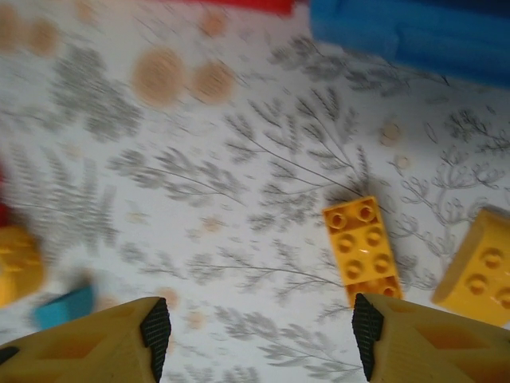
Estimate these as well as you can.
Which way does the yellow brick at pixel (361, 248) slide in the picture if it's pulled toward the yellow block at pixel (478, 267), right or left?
right
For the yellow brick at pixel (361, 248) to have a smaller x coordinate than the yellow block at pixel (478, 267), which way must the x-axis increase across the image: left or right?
right
